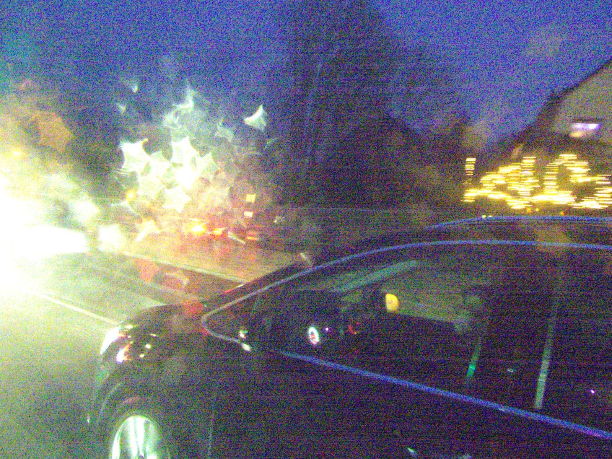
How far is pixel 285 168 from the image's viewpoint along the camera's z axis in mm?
26191

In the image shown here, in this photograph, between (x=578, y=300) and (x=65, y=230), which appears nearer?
(x=578, y=300)

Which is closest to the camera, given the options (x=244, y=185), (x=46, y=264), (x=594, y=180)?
(x=46, y=264)

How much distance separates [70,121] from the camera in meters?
20.4

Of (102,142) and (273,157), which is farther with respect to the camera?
(273,157)

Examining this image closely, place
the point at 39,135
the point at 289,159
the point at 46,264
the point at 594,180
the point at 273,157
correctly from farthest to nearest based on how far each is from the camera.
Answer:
1. the point at 273,157
2. the point at 289,159
3. the point at 39,135
4. the point at 594,180
5. the point at 46,264

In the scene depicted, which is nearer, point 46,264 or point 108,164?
point 46,264

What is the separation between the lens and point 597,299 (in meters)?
1.16

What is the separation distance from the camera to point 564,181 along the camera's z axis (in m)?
13.2

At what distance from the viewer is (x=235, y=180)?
2479 inches

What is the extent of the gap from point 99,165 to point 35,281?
15556 millimetres

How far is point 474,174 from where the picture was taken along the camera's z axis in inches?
578

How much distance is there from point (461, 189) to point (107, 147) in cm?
1884

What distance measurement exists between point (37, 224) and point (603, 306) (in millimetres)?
10494

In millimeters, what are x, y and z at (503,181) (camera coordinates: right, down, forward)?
(7134, -1676, 14095)

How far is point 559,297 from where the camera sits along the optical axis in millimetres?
1226

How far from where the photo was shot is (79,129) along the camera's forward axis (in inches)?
809

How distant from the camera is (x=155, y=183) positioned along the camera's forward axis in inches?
2152

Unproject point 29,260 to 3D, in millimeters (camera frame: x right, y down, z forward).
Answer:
(-6536, 696, 8615)

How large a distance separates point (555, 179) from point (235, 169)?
54.0 metres

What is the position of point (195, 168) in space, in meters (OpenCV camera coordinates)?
(-13.31, -7.06, 44.87)

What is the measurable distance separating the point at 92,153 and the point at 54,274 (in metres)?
14.9

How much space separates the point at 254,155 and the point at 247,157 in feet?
5.89
